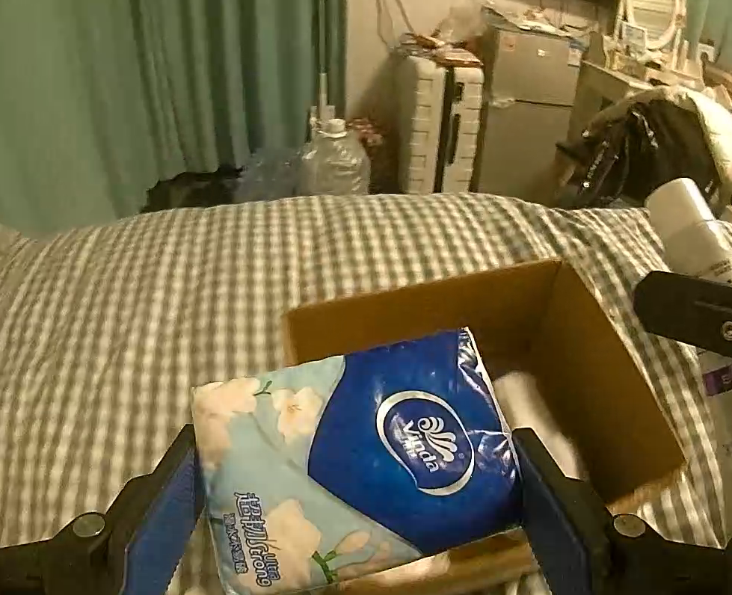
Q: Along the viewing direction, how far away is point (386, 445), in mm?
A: Approx. 97 mm.
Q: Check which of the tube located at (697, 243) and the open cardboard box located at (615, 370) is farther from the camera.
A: The open cardboard box.
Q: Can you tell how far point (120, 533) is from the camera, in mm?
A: Approx. 66 mm.
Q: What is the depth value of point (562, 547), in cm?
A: Approx. 7.2 cm.
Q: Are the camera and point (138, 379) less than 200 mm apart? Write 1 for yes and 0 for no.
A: 0
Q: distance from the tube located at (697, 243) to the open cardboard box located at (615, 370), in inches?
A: Approx. 7.9 in.
